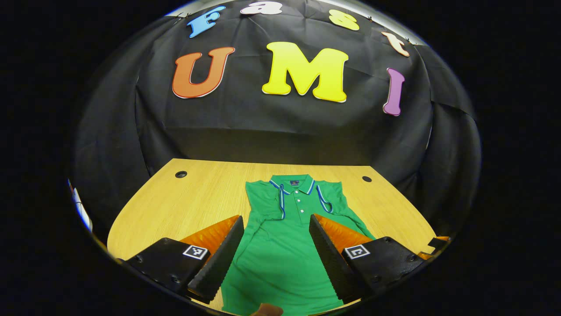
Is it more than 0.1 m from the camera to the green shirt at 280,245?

yes

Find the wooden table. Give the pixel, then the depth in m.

184,198, 0.358 m

